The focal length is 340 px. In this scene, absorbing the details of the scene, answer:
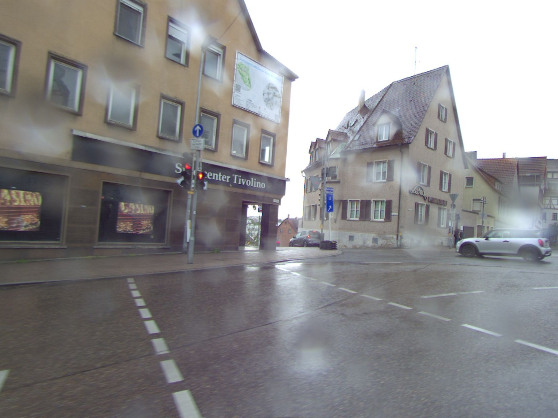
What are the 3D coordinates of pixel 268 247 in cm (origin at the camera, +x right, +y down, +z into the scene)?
(-55, 189, 1773)

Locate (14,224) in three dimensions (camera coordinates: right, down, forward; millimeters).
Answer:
(-7710, 446, 10214)

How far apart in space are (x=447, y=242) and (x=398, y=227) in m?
4.07

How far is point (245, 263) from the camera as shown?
10.2 meters

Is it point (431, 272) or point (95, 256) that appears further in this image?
point (95, 256)

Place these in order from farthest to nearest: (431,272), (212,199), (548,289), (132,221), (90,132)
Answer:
(212,199)
(132,221)
(90,132)
(431,272)
(548,289)

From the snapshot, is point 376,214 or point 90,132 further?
point 376,214

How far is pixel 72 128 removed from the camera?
35.9 ft

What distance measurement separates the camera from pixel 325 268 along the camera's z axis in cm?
1727

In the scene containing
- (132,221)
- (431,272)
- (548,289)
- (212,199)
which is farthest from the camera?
(212,199)

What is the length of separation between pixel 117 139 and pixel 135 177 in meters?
1.43

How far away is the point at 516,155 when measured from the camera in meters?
57.2

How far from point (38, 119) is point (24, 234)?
3.30 metres

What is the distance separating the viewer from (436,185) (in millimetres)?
30391

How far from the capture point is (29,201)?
10.4 m

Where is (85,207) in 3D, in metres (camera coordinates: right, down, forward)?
(-6.36, -0.05, 11.43)

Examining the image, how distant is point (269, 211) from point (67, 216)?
915 centimetres

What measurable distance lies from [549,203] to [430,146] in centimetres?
6246

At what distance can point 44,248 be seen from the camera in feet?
34.9

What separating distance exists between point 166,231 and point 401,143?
20.5m

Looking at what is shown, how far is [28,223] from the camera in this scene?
10405 millimetres

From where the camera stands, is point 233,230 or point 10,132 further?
point 233,230

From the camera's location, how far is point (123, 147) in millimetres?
12147
